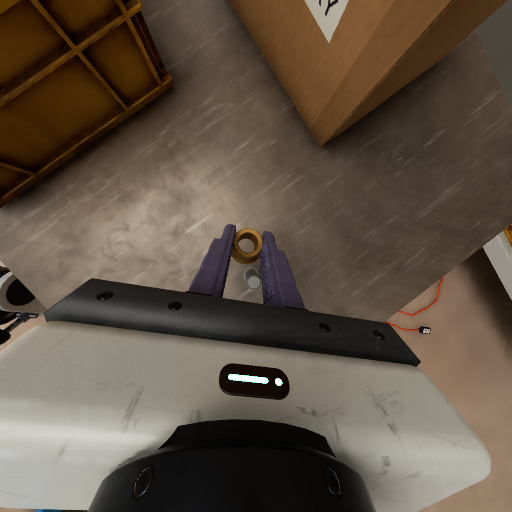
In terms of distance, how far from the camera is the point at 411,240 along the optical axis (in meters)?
0.327

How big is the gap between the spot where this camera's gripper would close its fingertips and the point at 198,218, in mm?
121

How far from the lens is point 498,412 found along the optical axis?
123.5cm

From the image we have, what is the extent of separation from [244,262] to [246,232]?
40 mm

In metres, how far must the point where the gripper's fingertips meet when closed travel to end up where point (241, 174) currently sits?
0.135

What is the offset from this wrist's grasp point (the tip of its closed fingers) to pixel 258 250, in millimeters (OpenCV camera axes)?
(11, 14, -17)

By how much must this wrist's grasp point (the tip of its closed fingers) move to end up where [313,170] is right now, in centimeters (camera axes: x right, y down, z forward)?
(10.0, -11.6, 9.3)

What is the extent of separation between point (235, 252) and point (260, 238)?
0.031 metres

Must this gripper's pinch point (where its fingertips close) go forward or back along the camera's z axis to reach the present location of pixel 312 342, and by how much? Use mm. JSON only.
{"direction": "back", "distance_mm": 139}

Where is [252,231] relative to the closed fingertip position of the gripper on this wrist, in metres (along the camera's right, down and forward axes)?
(0.005, -0.005, -0.016)

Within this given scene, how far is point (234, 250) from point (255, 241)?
25 mm

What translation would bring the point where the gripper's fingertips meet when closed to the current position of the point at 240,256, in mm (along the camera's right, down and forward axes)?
(-8, 20, -10)

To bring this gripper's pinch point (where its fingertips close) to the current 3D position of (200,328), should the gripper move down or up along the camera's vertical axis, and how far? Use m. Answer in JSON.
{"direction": "down", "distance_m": 0.044}

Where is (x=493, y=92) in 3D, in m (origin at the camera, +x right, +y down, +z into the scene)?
(0.398, -0.274, 0.318)

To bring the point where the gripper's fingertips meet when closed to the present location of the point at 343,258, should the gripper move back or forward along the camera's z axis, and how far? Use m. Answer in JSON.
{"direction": "forward", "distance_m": 0.111}

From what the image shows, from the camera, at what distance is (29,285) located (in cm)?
27.6

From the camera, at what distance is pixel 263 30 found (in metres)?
0.247

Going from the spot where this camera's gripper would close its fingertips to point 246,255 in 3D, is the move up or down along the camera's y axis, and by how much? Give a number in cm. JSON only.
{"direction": "down", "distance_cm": 1.9}

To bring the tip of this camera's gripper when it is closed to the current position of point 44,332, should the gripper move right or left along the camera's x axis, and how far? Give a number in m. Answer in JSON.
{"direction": "left", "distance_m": 0.048}

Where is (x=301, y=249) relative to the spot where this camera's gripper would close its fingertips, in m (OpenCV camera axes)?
(0.083, 0.009, 0.103)
